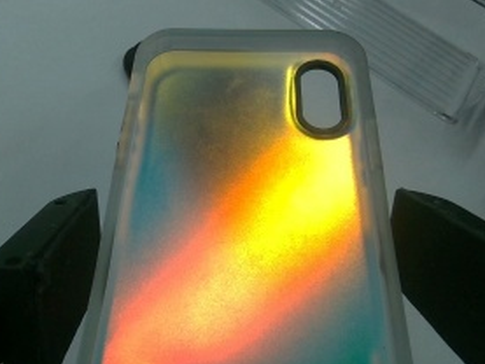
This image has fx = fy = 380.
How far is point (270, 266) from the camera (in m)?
0.08
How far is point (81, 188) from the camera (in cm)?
19.0
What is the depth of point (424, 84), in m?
0.28
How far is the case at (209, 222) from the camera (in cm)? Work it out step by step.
Real span: about 6.5 cm
Edges: (105, 222), (387, 222)
Apparent span = 387 - 105 = 282 px
Distance = focal length * real span / apparent span = 380 * 6.5 / 282 = 8.8 cm
